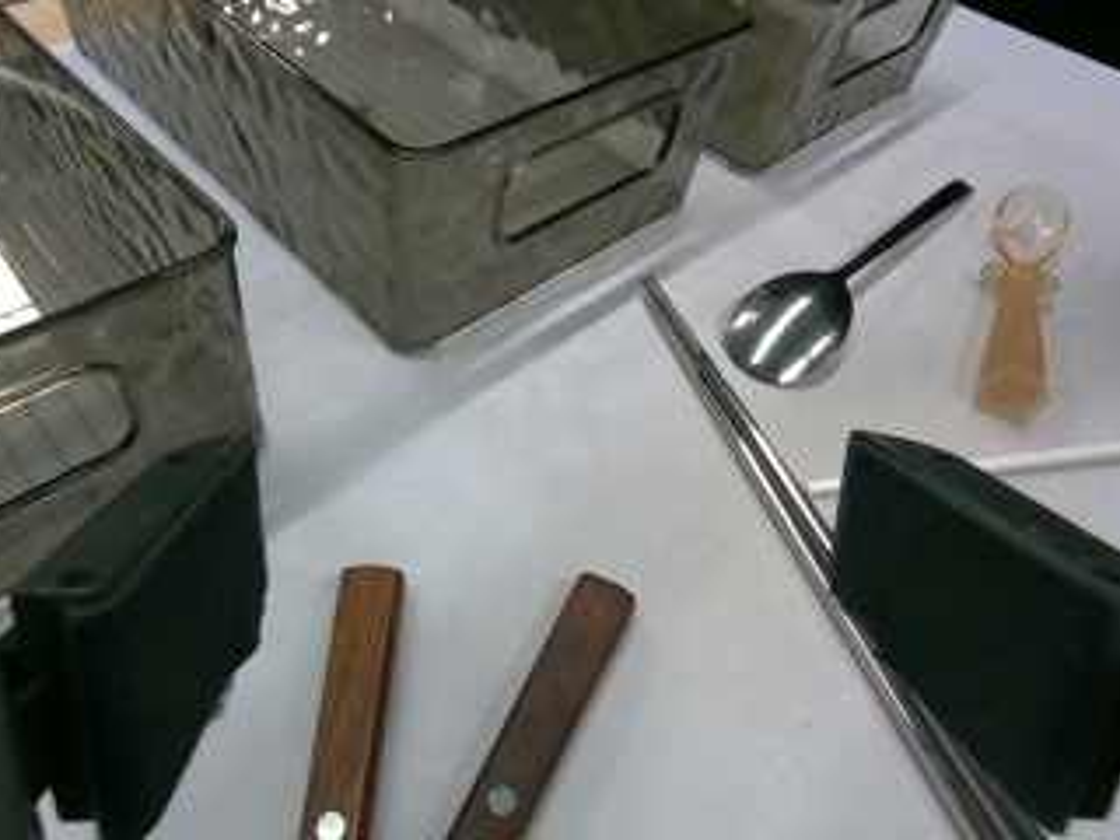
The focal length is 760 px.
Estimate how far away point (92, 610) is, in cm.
6.2
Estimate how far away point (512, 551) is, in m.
0.21
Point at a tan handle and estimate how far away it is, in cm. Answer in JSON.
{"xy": [1013, 393], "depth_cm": 25.2}
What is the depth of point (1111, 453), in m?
0.25
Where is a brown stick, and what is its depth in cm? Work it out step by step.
Pixel: (502, 799)
Edges: (514, 702), (571, 731)
Size in the image = √((571 - 514)² + (731 - 702)²) = 64 px
Real size ≈ 1.4 cm
Depth = focal length · real size / size in the image = 760 · 1.4 / 64 = 16.6 cm
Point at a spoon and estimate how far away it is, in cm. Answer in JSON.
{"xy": [792, 316], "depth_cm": 26.5}
